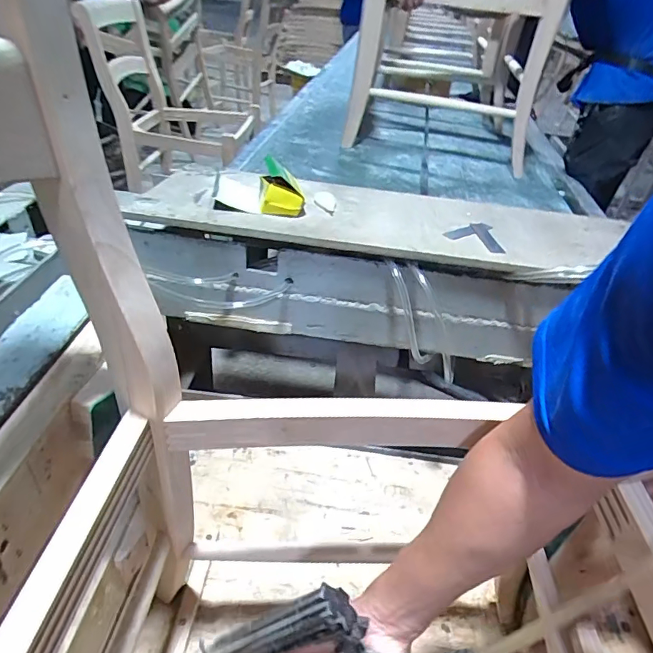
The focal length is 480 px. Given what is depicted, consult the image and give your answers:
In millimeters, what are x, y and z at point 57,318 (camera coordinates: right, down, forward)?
(-253, -8, 448)

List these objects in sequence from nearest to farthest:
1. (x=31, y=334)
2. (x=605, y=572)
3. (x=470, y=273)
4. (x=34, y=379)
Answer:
(x=34, y=379)
(x=31, y=334)
(x=605, y=572)
(x=470, y=273)

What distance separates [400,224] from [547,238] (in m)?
0.241

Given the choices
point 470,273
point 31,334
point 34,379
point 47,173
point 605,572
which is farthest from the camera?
point 470,273

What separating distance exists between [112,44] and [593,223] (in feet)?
7.274

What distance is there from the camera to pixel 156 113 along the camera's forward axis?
1829 millimetres

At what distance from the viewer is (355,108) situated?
130.0cm

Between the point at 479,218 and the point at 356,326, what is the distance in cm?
28.2

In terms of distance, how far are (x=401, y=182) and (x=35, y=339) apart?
95.6 cm

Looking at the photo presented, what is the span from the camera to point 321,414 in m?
0.428

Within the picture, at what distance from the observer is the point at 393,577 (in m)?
0.457

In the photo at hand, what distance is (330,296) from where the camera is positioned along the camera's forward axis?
28.93 inches

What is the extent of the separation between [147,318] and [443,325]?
0.499 metres

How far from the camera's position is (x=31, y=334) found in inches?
17.02

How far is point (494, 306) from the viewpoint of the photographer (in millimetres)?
712

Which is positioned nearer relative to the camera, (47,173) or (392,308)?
(47,173)

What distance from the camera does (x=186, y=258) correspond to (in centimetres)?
72.1

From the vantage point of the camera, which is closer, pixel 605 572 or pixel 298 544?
pixel 605 572

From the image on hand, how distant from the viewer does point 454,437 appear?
0.451 m

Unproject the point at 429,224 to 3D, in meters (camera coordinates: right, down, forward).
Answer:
(0.166, -0.164, 0.767)

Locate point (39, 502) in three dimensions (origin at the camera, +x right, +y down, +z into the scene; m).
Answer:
(-0.224, 0.137, 0.371)

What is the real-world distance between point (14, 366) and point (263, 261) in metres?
0.415

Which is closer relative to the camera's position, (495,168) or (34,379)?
(34,379)
